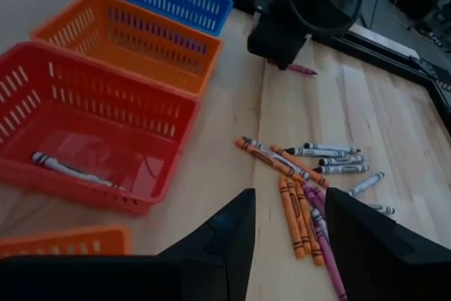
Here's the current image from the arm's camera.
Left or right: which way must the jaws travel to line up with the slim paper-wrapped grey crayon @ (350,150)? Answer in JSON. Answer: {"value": "right"}
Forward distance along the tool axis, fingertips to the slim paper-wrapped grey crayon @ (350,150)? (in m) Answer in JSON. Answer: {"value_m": 0.264}
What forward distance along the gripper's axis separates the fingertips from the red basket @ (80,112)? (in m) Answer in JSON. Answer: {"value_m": 0.167}
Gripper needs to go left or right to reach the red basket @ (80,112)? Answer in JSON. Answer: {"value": "left"}
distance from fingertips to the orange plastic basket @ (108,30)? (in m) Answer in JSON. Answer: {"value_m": 0.338}
